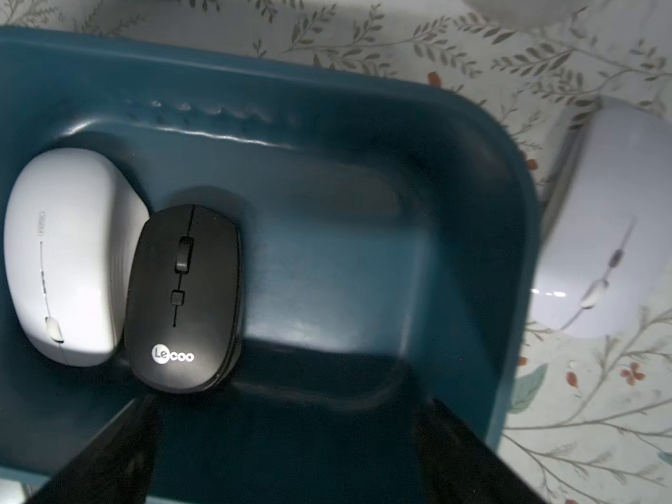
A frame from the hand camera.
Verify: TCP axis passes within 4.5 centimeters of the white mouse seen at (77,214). no
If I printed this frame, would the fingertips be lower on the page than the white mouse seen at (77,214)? Yes.
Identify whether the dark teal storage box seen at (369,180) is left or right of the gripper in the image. Right!
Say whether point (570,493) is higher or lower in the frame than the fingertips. In the frame, point (570,493) appears lower than the fingertips.
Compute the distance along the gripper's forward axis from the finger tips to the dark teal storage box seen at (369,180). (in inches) The dark teal storage box seen at (369,180): 4.1 inches.
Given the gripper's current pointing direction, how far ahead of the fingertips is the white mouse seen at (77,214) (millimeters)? 79 millimeters along the approach axis.
